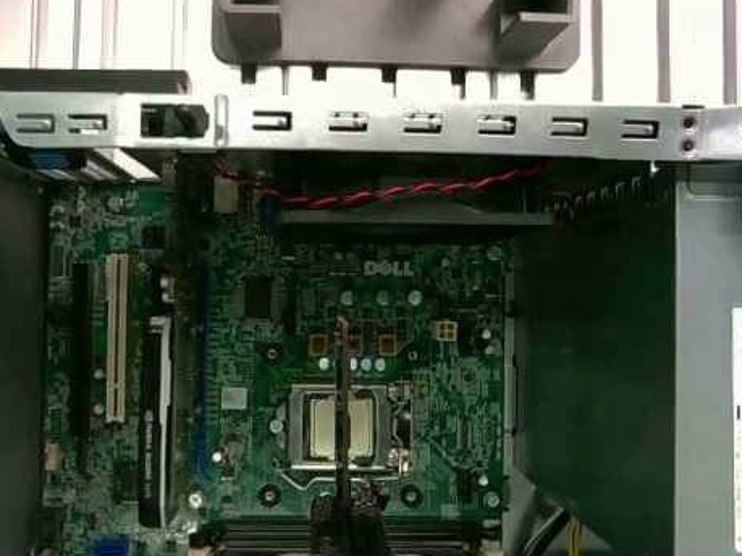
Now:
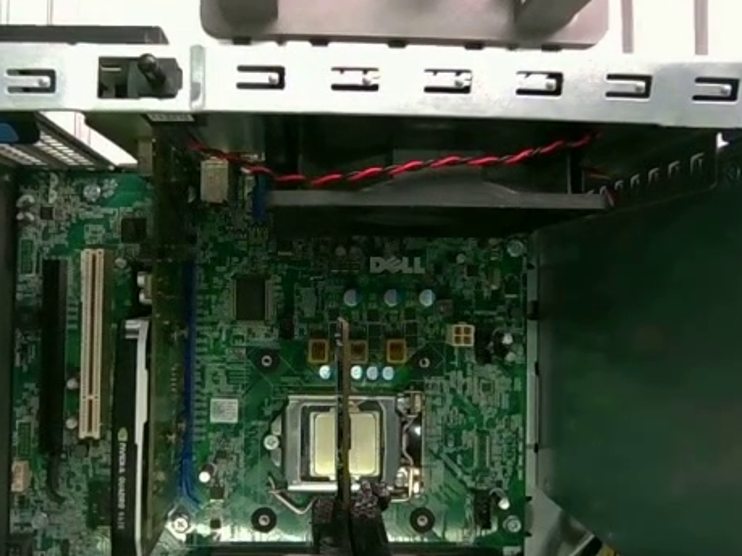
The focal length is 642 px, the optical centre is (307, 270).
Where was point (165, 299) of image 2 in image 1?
[185, 299]
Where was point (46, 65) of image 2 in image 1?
[99, 111]
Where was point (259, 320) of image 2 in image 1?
[265, 318]
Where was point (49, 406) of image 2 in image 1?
[79, 394]
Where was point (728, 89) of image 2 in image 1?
[650, 129]
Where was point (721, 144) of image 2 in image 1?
[654, 170]
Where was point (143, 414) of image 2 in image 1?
[166, 399]
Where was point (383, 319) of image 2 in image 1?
[376, 316]
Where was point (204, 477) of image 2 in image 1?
[216, 457]
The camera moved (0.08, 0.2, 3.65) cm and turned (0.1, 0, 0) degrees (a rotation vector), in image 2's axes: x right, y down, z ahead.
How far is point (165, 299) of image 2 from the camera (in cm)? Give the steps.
Same point in image 1: (185, 299)
Lens distortion: small
Corrected for the turn = (185, 299) rotated by (-0.1, 0, 0) degrees = (185, 300)
Parallax in x = 185 - 165 = 20 px
Pixels from centre = 185 - 307 = -122 px
Depth = (focal length × move right - pixels from centre × move ahead) / parallax = (642 × 0.08 - (-122) × 3.65) / 20 = (51.36 - (-445.3)) / 20 = 496.66 / 20 = 24.8 cm
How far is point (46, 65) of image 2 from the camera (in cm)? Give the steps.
Same point in image 1: (99, 111)
Lens distortion: small
Corrected for the turn = (99, 111) rotated by (-0.1, 0, 0) degrees = (99, 112)
Parallax in x = 99 - 46 = 53 px
Pixels from centre = 99 - 307 = -208 px
Depth = (focal length × move right - pixels from centre × move ahead) / parallax = (642 × 0.08 - (-208) × 3.65) / 53 = (51.36 - (-759.2)) / 53 = 810.56 / 53 = 15.3 cm
